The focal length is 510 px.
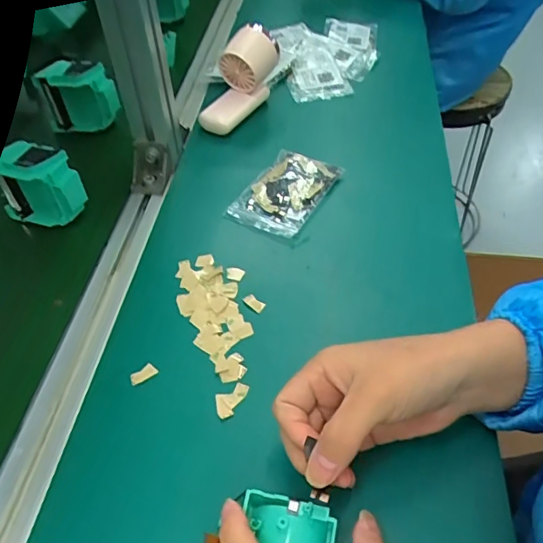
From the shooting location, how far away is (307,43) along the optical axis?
668mm

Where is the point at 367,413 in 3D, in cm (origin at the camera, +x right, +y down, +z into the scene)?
(5.3, 7.8, 28.2)

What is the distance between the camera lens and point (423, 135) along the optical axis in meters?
0.53

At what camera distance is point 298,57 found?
0.67 m

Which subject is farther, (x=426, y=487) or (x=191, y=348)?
(x=191, y=348)

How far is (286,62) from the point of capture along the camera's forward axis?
639 millimetres

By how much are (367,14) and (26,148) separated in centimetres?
49.0

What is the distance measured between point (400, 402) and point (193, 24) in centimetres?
70.6

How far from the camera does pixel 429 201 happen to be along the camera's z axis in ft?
1.64

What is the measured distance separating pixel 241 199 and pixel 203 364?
0.617ft

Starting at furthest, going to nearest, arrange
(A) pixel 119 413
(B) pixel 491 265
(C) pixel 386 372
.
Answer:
(B) pixel 491 265
(A) pixel 119 413
(C) pixel 386 372

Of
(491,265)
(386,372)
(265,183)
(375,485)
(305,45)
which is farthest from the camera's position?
(491,265)

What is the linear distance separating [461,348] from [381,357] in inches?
2.04

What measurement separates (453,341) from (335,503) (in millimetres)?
126

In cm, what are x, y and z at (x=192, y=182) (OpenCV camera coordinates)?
(-8.4, -9.5, 54.3)

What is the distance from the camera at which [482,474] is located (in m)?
0.34

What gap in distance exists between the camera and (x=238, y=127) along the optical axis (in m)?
0.59

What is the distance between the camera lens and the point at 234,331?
1.363 feet

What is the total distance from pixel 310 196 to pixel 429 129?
0.491 feet

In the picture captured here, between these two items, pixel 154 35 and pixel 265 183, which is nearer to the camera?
pixel 154 35

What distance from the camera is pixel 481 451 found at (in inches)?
13.65

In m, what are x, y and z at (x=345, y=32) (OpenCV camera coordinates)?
(0.100, -0.321, 0.682)

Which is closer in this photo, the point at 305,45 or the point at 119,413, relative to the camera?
the point at 119,413
